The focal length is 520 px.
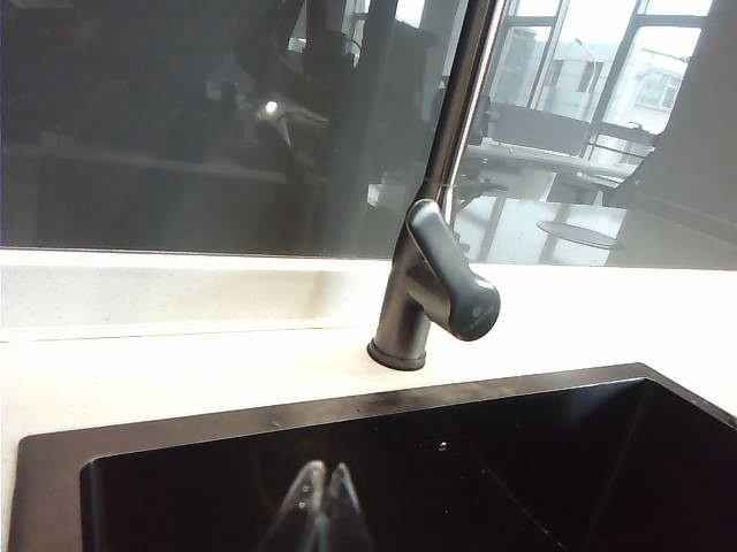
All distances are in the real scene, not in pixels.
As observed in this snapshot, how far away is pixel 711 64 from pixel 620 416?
1.371 ft

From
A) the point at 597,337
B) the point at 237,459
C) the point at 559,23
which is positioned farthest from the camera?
the point at 597,337

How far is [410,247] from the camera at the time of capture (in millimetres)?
368

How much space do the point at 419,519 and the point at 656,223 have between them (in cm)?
49.0

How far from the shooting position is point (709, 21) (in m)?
0.563

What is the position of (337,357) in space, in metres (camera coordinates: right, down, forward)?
(-0.032, 0.063, 0.409)

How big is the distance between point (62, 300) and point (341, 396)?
0.639ft

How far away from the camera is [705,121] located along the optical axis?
0.627m

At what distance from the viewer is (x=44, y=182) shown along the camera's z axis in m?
0.330

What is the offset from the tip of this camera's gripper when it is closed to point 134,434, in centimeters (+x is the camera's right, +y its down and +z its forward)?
(-11.6, 4.3, 17.4)

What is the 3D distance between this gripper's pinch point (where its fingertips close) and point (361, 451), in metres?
0.244

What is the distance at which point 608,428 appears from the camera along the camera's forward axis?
1.526 feet

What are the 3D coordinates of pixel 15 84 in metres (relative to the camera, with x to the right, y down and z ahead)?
(-0.211, -0.113, 0.304)

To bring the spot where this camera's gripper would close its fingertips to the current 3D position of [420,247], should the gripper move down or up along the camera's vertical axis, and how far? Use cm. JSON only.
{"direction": "up", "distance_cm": 5.5}

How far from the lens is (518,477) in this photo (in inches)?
16.60

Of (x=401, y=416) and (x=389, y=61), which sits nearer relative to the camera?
(x=401, y=416)

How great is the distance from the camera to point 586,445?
0.457 meters

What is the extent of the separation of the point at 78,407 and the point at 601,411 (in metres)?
0.396

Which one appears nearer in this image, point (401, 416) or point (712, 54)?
point (401, 416)

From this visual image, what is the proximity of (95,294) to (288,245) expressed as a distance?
0.143 meters

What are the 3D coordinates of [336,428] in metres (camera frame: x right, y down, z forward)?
(-0.025, 0.091, 0.314)

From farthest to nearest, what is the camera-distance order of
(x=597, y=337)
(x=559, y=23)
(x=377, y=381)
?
(x=597, y=337), (x=559, y=23), (x=377, y=381)

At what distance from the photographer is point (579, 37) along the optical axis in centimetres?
48.9

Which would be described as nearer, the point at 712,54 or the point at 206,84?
the point at 206,84

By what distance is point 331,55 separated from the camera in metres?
0.384

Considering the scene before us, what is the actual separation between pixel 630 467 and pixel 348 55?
434 mm

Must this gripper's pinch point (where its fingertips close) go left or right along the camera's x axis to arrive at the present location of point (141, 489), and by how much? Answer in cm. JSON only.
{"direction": "left", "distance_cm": 10.9}
